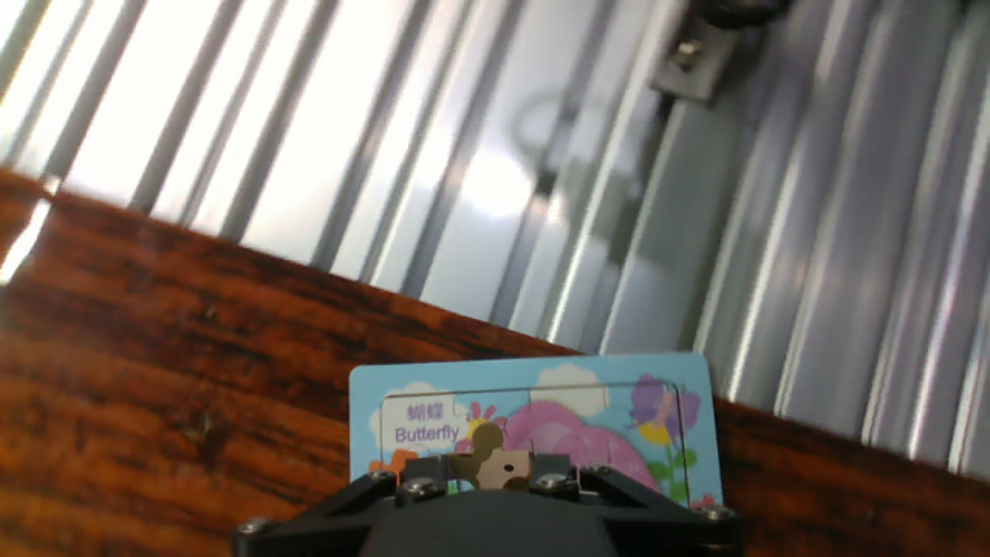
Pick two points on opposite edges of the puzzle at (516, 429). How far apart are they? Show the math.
True size ≈ 14.7 cm
Opposite edges: (351, 429), (713, 429)
Size in the image = 713 − 351 = 362 px
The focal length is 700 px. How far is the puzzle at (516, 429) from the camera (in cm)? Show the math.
Depth = focal length × true size ÷ size in the image = 700 × 14.7 ÷ 362 = 28.4 cm
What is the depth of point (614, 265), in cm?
30.3
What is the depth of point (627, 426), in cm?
28.6
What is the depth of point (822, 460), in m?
0.292
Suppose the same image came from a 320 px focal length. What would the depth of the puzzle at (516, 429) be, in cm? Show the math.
Depth = focal length × true size ÷ size in the image = 320 × 14.7 ÷ 362 = 13.0 cm
